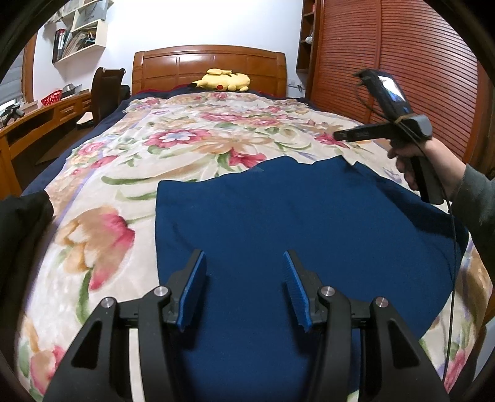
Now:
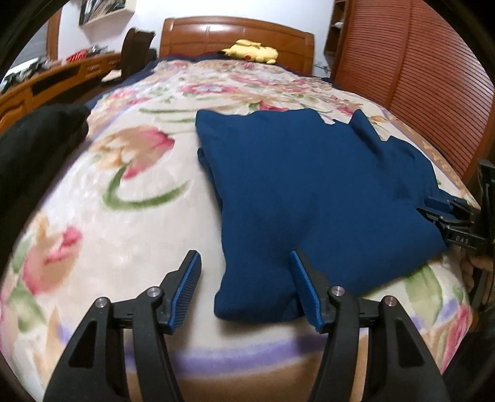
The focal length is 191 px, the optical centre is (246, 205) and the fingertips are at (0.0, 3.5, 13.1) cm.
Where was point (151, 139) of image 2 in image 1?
[111, 232]
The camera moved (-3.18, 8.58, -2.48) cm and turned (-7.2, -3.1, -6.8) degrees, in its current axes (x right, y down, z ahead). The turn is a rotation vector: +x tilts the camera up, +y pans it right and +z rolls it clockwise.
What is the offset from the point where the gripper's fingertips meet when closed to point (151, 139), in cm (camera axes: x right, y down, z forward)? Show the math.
In image 1: (111, 232)
Lens distortion: too large to triangulate
Depth by eye ≈ 25.0 cm
Right of the camera ≈ -14.3 cm
Down from the camera ≈ -9.9 cm
Offset = (right, down, depth) - fingertips = (-14.3, -9.9, 25.0) - (0.0, 3.5, 13.1) = (-14.3, -13.4, 11.9) cm
Between the fingers? no
